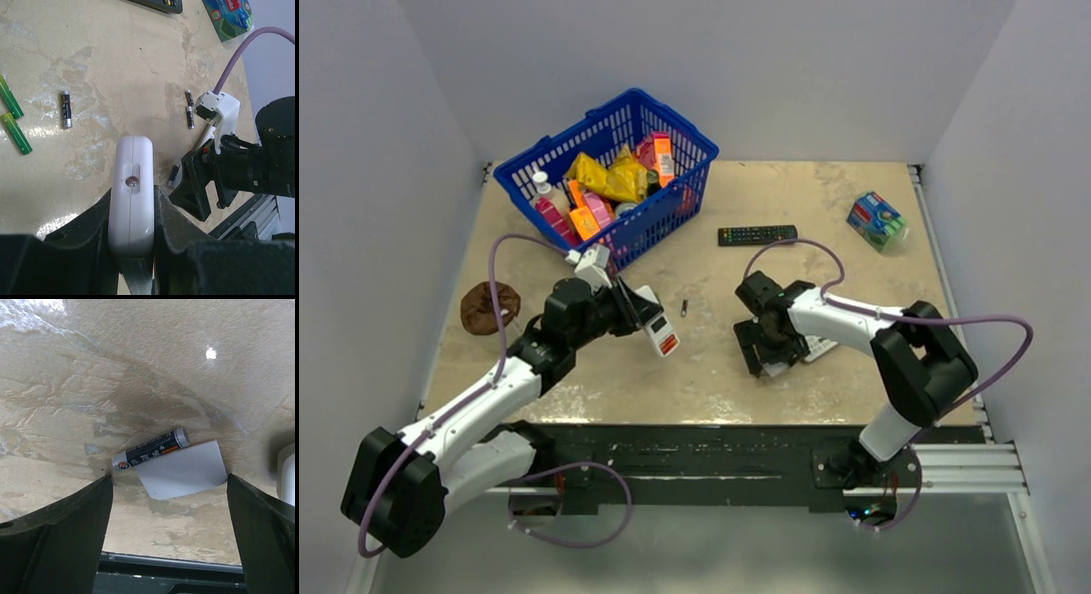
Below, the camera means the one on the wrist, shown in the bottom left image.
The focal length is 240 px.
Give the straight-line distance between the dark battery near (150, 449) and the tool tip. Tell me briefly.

The distance from the fingertips to the dark battery near (150, 449) is 30 mm.

